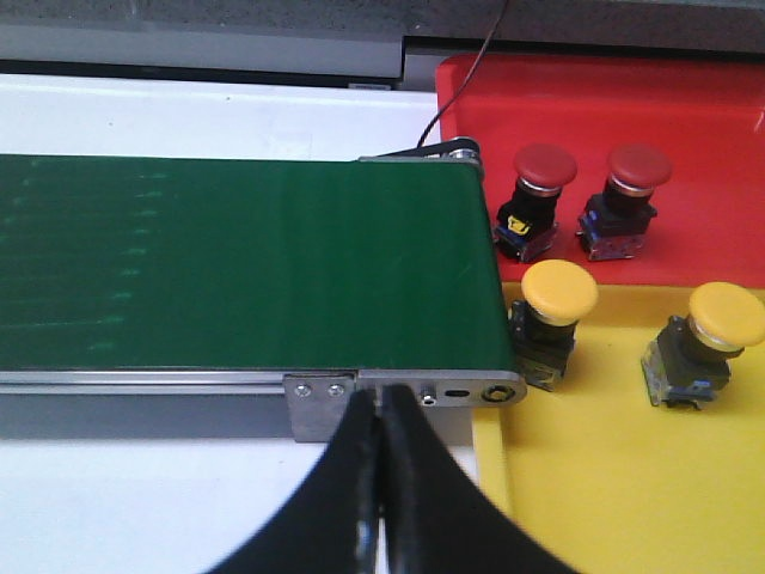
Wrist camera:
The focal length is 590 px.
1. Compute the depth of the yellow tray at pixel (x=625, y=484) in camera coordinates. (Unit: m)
0.311
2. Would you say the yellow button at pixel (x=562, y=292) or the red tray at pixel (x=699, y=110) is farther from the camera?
red tray
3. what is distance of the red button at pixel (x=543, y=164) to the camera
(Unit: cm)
35.6
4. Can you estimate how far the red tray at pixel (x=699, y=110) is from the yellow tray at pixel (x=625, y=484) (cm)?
37.1
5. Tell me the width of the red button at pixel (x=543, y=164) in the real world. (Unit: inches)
1.4
